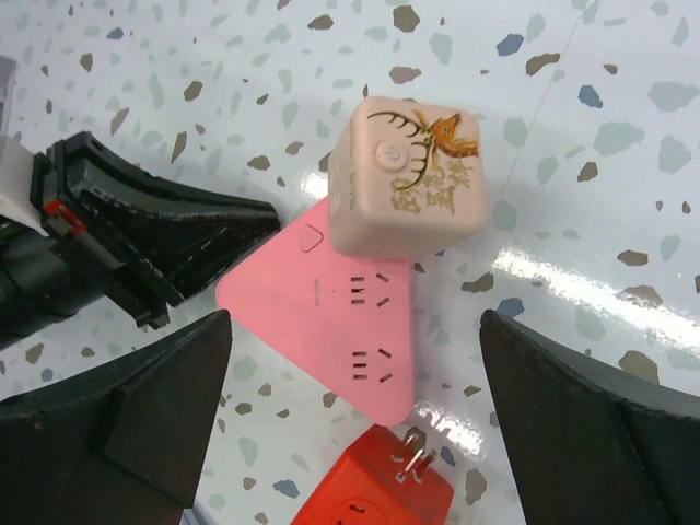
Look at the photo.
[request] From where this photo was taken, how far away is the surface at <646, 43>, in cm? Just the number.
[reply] 23.0
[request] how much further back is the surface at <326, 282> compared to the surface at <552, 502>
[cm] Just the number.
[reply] 15.2
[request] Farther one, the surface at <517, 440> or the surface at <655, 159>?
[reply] surface at <655, 159>
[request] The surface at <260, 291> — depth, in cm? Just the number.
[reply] 25.3
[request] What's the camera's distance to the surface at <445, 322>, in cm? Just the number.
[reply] 25.8
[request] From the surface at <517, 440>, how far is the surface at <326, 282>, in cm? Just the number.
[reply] 15.0
